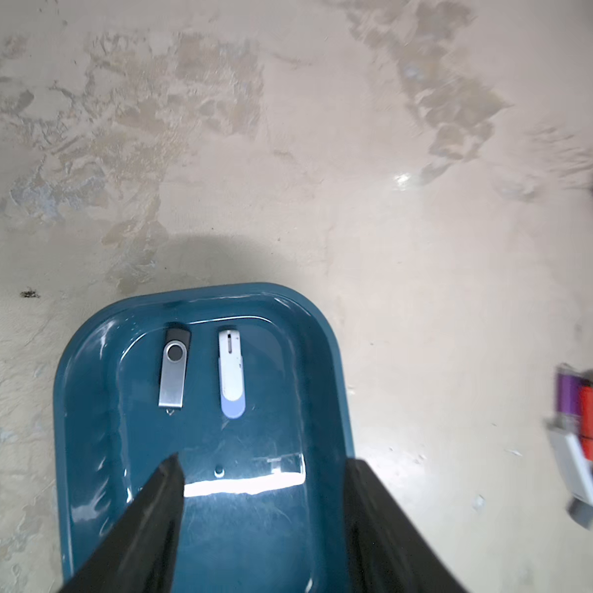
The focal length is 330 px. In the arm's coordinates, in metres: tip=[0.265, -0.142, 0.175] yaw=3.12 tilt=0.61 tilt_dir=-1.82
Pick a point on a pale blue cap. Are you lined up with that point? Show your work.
Pale blue cap: at (233, 408)
Where the gripper would land if it went straight down: (237, 389)
Offset right in the picture ≈ -0.003 m
Offset up in the picture ≈ -0.013 m
Picture right, in the arm's axes = (cos(yaw), sin(yaw)) = (cos(3.12), sin(3.12)) = (-1.000, 0.022)
Picture up, in the arm's axes = (-sin(yaw), cos(yaw)) = (-0.022, -1.000)
Move = offset right · picture right + offset up · picture up = -0.003 · (-1.000, 0.022) + (-0.013) · (-0.022, -1.000) = (0.003, 0.013) m
Goal = tip + move = (0.265, -0.142) + (0.003, 0.013) = (0.268, -0.129) m
Distance to move = √(0.003² + 0.013²) = 0.013 m
Lined up (within 0.02 m)? 0.013 < 0.02, so yes
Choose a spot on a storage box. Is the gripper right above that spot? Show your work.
Storage box: at (74, 410)
Where the gripper would land if it went straight down: (237, 389)
Offset right in the picture ≈ -0.094 m
Offset up in the picture ≈ -0.002 m
Picture right, in the arm's axes = (cos(yaw), sin(yaw)) = (cos(3.12), sin(3.12)) = (-1.000, 0.022)
Picture up, in the arm's axes = (-sin(yaw), cos(yaw)) = (-0.022, -1.000)
Move = offset right · picture right + offset up · picture up = -0.094 · (-1.000, 0.022) + (-0.002) · (-0.022, -1.000) = (0.094, 0.000) m
Goal = tip + move = (0.265, -0.142) + (0.094, 0.000) = (0.359, -0.142) m
Distance to move = √(0.094² + 0.000²) = 0.094 m
Lined up (within 0.02 m)? 0.094 ≥ 0.02, so no
